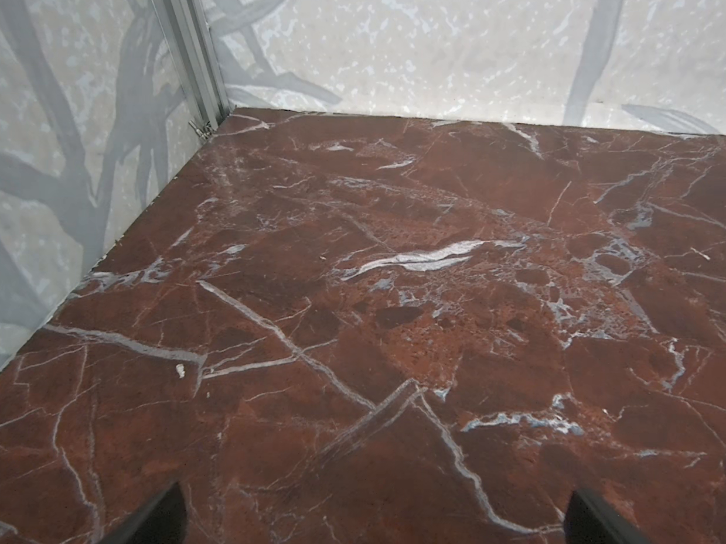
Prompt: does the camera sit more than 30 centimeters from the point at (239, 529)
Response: no

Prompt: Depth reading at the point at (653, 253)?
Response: I'd estimate 24.9 centimeters.

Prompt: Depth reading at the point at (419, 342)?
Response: It's roughly 21.4 centimeters from the lens.

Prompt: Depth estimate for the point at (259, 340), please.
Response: Roughly 22.0 centimeters from the viewpoint.

